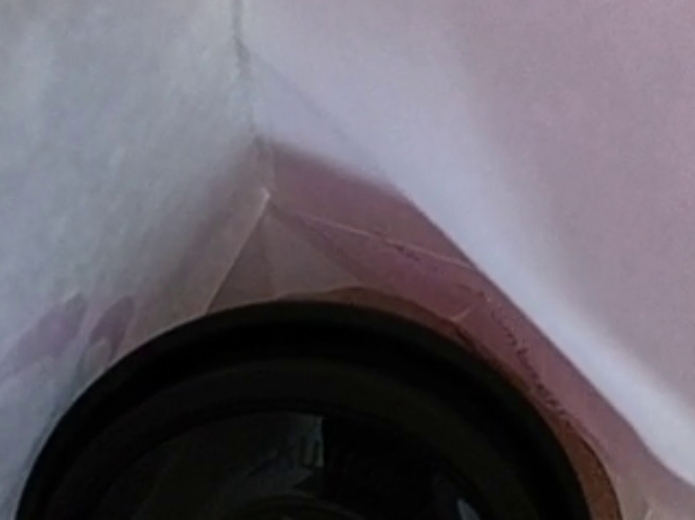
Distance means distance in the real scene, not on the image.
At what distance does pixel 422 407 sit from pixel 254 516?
24 mm

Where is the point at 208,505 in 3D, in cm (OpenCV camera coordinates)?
(-1.6, 3.0, 8.5)

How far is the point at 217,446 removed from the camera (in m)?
0.087

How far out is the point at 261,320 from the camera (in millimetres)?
89

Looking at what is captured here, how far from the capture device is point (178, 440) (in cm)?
8.7

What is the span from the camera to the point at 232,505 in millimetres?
85

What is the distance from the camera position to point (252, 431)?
0.284 feet

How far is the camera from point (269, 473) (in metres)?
0.086

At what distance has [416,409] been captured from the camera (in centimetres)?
8.5

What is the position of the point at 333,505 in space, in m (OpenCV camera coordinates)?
(-0.001, 0.029, 0.085)

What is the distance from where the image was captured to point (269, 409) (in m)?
0.087

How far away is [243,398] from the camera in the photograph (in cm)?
8.7

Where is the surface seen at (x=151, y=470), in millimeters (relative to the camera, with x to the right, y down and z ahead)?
(-24, 26, 86)
